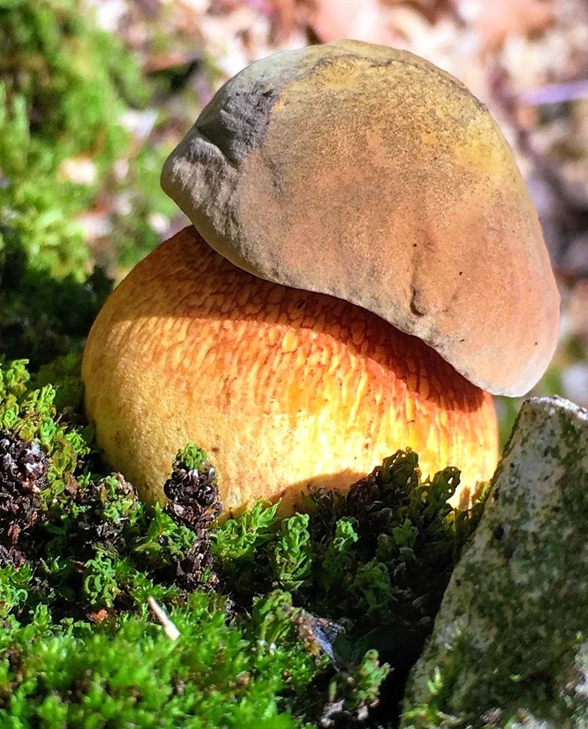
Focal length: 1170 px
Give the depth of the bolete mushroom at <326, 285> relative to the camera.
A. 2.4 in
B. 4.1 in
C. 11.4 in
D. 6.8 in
D
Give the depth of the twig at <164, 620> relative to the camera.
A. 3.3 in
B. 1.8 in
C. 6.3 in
C
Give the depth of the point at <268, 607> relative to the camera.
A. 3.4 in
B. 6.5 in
B
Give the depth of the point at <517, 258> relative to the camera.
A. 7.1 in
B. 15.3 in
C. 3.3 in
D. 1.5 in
A
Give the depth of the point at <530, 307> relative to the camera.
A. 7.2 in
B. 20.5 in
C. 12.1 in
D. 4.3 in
A
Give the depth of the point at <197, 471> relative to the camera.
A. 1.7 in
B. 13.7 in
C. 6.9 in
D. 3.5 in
C
